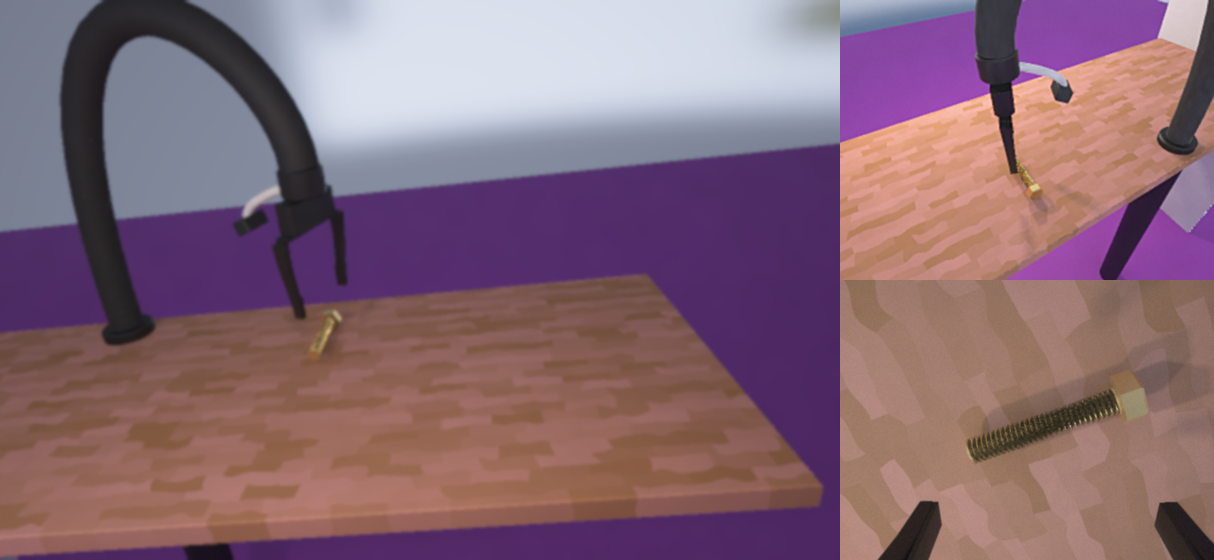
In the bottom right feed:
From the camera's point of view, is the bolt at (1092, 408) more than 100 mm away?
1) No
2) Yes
2
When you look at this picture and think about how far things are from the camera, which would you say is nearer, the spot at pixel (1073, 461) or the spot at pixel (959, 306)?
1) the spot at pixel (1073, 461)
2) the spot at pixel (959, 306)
2
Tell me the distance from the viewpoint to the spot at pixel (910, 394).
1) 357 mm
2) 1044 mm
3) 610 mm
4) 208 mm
4
